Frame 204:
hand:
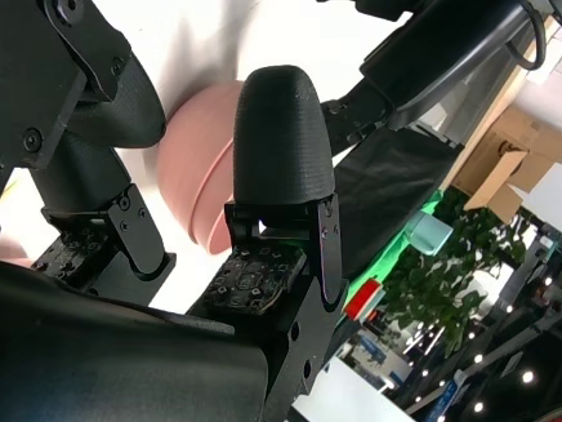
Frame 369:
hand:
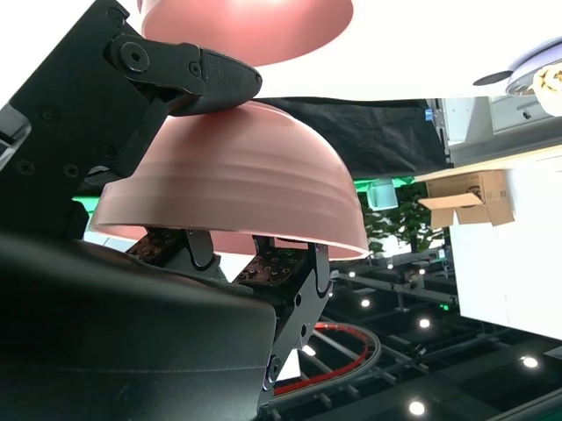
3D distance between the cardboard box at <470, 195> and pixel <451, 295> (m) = 3.039
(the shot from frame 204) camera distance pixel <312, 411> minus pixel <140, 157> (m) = 1.661
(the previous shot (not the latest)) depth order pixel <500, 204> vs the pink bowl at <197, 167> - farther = pixel <500, 204>
